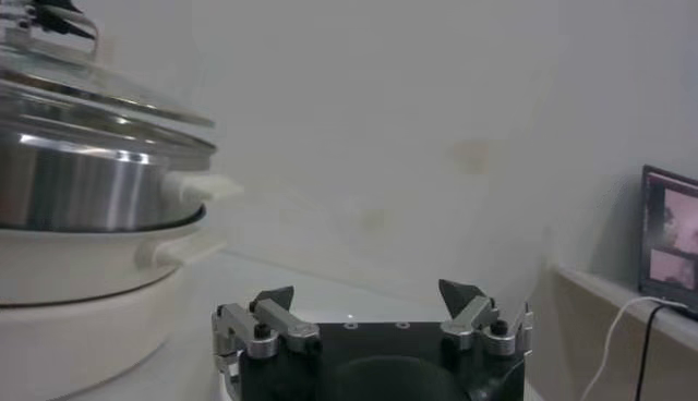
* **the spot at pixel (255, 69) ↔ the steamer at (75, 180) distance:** 0.481 metres
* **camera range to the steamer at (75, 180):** 0.244 metres
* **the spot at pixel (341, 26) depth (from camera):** 0.659 metres
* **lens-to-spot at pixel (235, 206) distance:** 0.681 metres
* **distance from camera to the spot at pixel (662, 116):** 0.737 metres
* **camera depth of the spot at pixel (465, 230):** 0.728 metres
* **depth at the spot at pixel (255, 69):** 0.664 metres
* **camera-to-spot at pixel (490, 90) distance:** 0.694 metres
